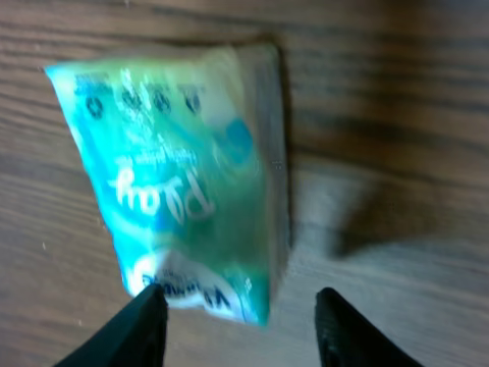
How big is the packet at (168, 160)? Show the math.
Physical size ≈ 7.3 cm
Edge pixels: (161, 46), (178, 307)
Apparent size = √((178 − 161)² + (307 − 46)²) = 262 px
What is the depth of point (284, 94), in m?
0.089
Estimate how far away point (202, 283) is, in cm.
8.8
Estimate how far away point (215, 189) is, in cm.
7.8
